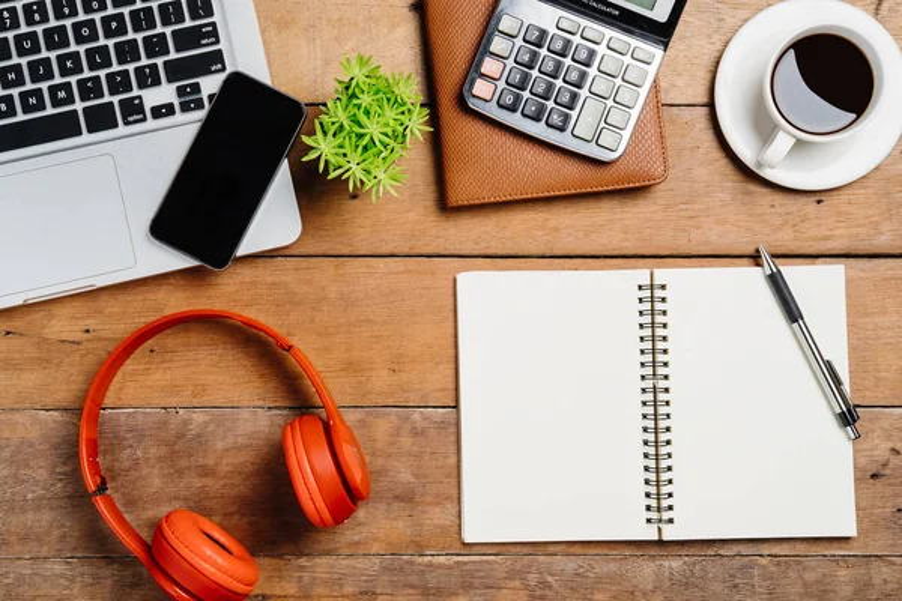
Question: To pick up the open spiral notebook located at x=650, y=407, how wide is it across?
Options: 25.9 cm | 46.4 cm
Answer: 25.9 cm

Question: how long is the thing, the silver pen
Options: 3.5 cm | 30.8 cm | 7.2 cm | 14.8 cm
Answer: 14.8 cm

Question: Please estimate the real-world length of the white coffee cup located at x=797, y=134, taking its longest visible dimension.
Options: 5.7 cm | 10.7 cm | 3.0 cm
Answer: 10.7 cm

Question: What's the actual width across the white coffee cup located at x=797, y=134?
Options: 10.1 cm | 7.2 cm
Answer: 7.2 cm

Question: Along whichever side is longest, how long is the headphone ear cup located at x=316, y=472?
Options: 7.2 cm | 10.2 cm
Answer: 7.2 cm

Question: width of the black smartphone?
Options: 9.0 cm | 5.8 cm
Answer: 5.8 cm

